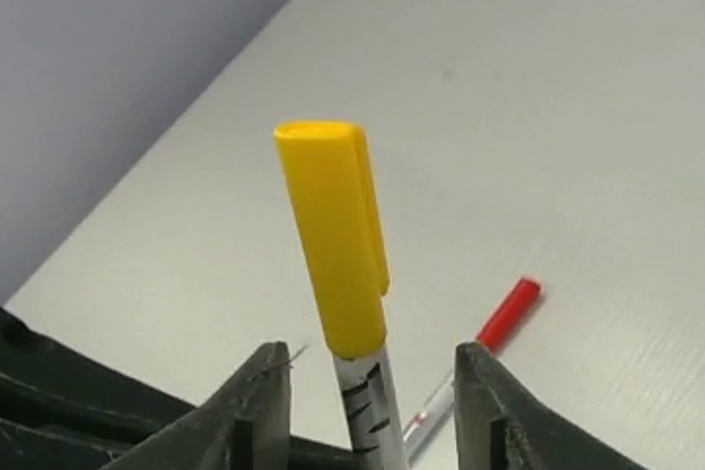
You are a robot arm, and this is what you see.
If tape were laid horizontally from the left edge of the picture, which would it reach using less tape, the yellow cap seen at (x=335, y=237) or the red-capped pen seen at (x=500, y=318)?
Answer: The yellow cap.
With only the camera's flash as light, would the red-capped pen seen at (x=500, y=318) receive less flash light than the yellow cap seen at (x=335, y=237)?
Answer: Yes.
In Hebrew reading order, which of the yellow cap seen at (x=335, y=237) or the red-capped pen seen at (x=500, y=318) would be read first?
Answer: The red-capped pen.
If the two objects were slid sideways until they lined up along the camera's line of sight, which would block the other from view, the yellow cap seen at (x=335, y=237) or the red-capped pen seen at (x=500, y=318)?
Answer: The yellow cap.
